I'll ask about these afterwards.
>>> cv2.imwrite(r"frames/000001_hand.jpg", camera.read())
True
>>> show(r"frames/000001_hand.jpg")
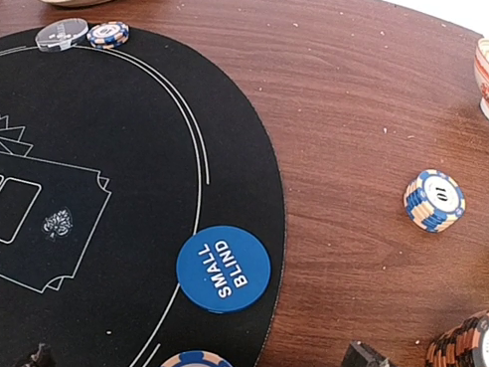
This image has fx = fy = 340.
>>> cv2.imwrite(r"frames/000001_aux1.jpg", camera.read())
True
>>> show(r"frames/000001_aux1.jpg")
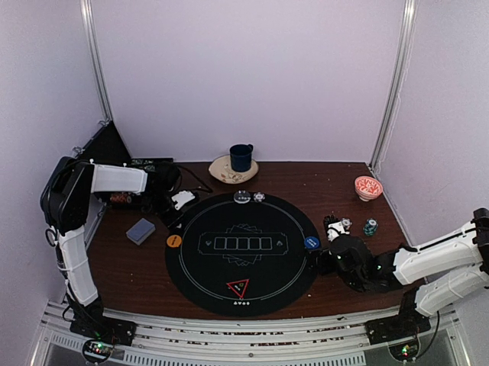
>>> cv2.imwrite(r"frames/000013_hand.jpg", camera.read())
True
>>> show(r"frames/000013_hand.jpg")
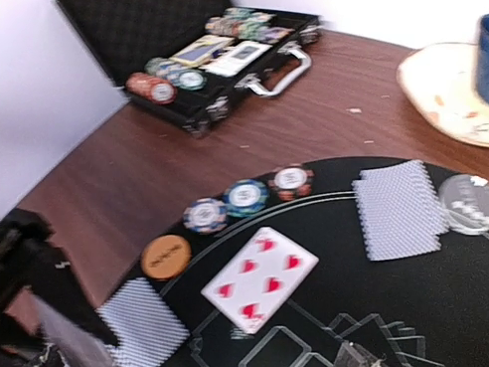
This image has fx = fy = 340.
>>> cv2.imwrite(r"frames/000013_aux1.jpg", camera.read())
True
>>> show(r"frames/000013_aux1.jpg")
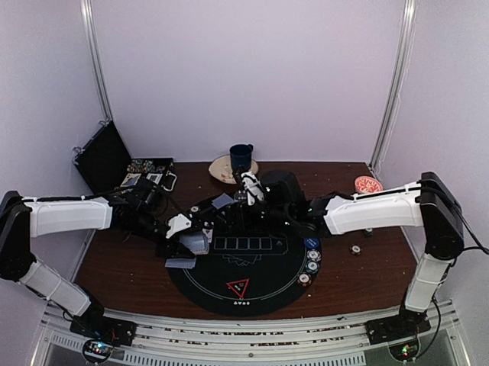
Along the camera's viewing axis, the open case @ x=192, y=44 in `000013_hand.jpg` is 22.4 in out.
